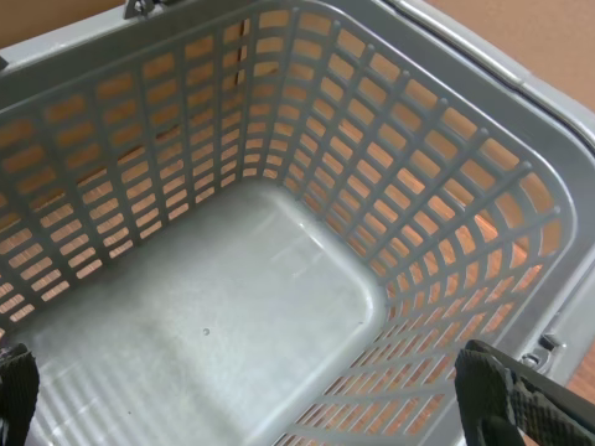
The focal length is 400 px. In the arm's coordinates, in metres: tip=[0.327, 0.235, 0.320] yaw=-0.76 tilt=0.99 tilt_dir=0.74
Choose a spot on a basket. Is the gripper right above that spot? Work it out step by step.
Basket: at (550, 186)
Where the gripper would land: (211, 435)
Gap right in the image ≈ 0.193 m
Gap up in the image ≈ 0.125 m
Image right, in the arm's axes = (cos(yaw), sin(yaw)) = (cos(-0.76), sin(-0.76)) = (0.725, -0.689)
Image up, in the arm's axes = (-sin(yaw), cos(yaw)) = (0.689, 0.725)
Move = gap right * image right + gap up * image up = 0.193 * (0.725, -0.689) + 0.125 * (0.689, 0.725) = (0.226, -0.042) m
New position = tip + move = (0.327, 0.235) + (0.226, -0.042) = (0.553, 0.193) m
Distance to move = sqrt(0.226^2 + (-0.042)^2) = 0.230 m
Lined up (within 0.02 m)? 0.230 >= 0.02, so no
